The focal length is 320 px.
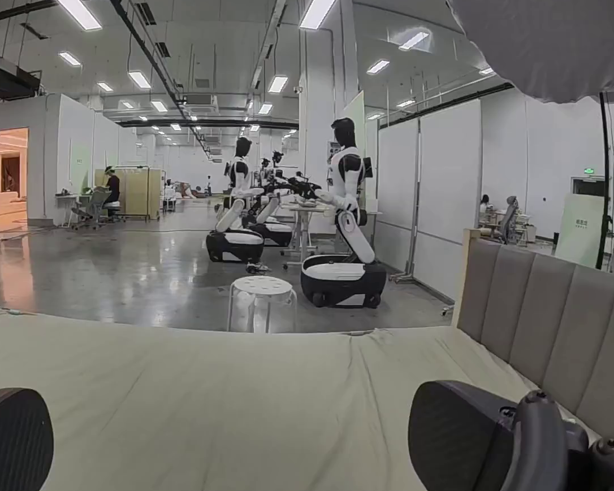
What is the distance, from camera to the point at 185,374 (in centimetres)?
75.6

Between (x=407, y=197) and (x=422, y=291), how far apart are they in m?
1.10

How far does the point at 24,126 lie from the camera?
499.3 cm

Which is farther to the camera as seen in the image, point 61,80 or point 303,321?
point 61,80

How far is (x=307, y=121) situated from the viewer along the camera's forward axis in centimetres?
608.8

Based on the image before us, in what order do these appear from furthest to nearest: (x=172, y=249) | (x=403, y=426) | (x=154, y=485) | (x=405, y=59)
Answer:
(x=405, y=59)
(x=172, y=249)
(x=403, y=426)
(x=154, y=485)

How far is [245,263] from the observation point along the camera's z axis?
13.324ft

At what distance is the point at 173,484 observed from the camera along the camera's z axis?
408mm

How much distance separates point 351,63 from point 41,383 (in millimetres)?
6999

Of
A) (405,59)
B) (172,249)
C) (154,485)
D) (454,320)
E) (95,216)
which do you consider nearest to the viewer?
(154,485)

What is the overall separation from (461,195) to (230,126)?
6623 mm

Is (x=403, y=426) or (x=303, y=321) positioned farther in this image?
(x=303, y=321)

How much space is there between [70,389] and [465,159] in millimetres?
3091

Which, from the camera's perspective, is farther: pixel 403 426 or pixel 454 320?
pixel 454 320

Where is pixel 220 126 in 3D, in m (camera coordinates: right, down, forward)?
(-2.151, -3.116, 7.802)

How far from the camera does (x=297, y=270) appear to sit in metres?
3.94

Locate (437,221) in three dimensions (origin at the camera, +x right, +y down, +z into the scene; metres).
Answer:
(1.337, -0.227, 3.143)

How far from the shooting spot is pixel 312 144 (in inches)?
242.91

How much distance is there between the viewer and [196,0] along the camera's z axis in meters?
5.45

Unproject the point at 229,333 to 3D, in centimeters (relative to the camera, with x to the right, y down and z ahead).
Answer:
(-25.6, 30.2, 104.6)

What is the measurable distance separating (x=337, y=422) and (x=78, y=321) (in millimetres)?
923

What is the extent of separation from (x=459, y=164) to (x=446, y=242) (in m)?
0.73

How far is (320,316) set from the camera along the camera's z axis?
252.9 centimetres
